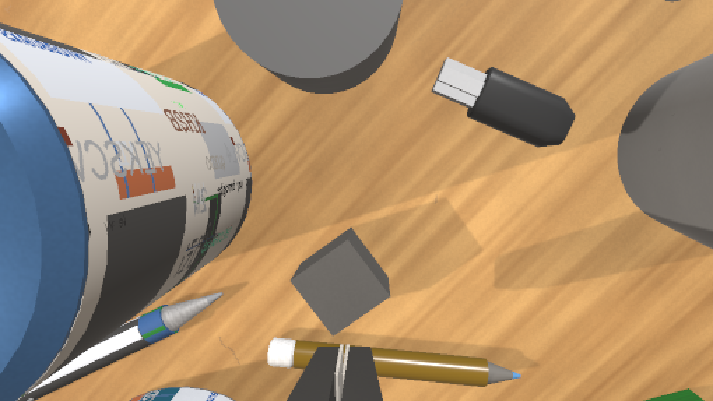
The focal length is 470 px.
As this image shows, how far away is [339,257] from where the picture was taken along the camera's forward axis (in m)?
0.156

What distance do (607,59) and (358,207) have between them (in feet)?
0.340

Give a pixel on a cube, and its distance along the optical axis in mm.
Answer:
[341, 281], 157 mm

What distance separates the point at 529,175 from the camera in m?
0.174

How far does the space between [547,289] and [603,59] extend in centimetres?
8.7

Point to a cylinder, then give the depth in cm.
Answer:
[312, 21], 13.2 cm

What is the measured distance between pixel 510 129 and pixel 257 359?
0.130m

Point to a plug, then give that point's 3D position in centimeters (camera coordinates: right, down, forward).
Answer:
[506,104], at (5.1, -3.2, 15.9)

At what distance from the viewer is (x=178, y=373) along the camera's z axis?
18.9 cm

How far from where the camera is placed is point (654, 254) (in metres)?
0.176

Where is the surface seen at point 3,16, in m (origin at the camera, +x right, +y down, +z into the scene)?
(-0.128, -0.066, 0.175)

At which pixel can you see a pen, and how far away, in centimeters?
(400, 363), 17.4 centimeters

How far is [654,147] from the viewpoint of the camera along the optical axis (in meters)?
0.143

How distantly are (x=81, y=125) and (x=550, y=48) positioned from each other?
152 mm

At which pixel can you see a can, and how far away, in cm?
[49,206], 7.0 cm

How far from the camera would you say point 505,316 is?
7.13 inches

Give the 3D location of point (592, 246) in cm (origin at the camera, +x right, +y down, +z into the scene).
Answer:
(8.9, 1.8, 17.7)

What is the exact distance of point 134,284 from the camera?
94mm

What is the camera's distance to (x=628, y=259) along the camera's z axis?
177 millimetres

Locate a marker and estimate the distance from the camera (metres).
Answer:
(109,351), 0.176 metres
